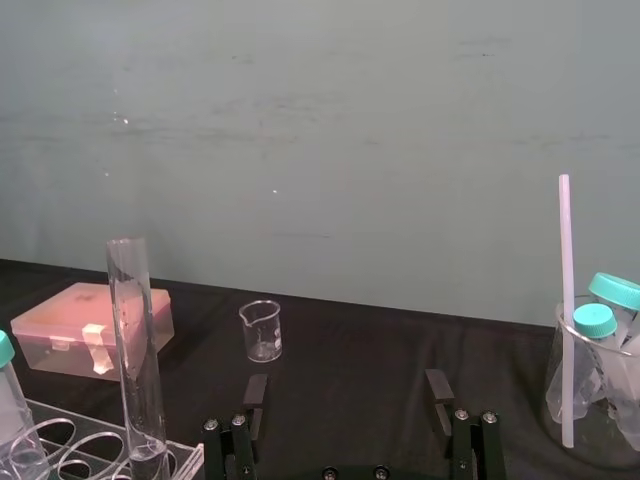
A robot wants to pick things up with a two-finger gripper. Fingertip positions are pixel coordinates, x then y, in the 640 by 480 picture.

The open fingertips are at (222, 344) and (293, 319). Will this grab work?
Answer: Yes

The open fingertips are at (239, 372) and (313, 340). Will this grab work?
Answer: No

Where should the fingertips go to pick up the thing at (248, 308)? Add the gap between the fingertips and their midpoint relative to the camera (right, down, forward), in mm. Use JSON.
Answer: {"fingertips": [[231, 340], [292, 331]], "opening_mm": 60, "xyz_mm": [-61, 89, 391]}

